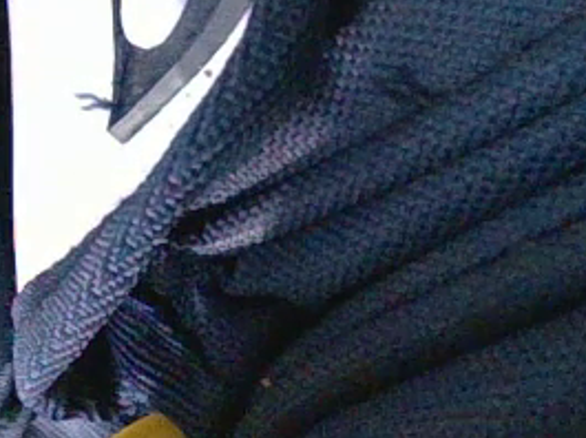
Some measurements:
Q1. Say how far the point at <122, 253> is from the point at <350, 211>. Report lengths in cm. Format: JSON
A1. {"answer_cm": 2.1}

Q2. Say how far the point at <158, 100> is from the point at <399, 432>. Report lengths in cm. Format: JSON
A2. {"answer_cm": 3.8}

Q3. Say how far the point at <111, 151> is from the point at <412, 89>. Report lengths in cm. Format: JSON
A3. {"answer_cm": 3.4}

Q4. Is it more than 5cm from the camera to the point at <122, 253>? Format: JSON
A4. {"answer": true}

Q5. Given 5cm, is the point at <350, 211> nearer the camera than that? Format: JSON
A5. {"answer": false}

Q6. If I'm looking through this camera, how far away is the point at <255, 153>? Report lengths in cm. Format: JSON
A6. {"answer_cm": 7.4}

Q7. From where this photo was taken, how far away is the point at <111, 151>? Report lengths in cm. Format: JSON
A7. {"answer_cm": 8.8}

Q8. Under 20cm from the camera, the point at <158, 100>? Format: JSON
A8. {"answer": true}

